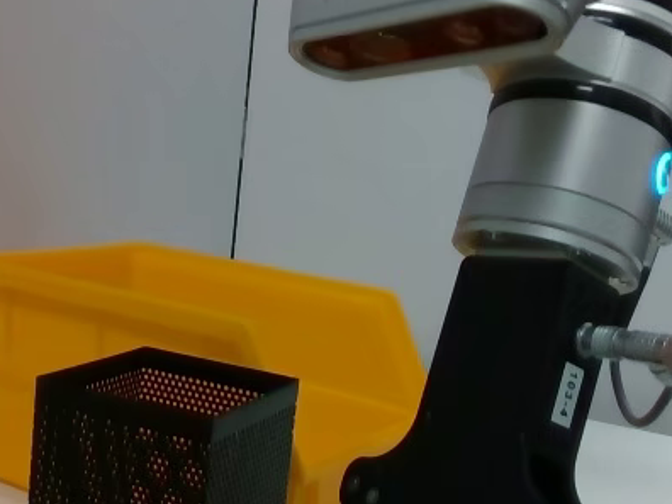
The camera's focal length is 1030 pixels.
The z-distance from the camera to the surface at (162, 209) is 786 millimetres.
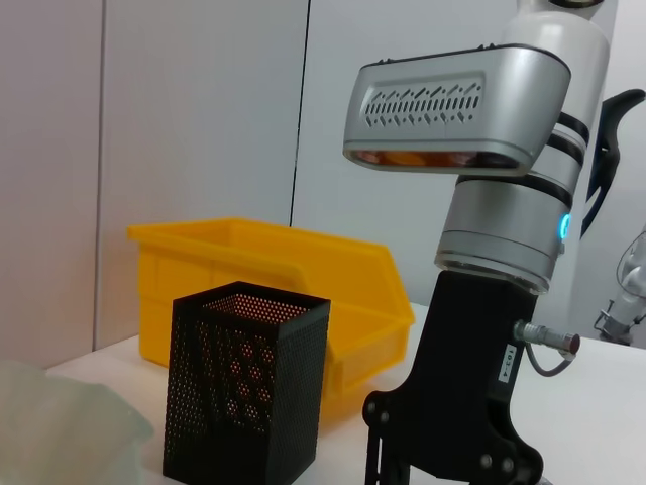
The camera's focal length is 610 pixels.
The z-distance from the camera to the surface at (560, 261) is 817 millimetres.
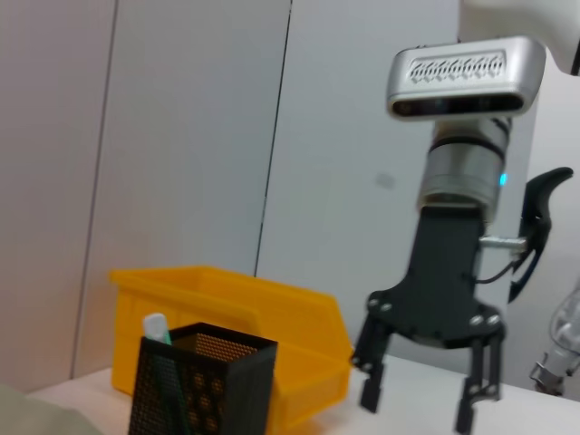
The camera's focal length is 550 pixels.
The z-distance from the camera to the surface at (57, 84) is 506 millimetres.
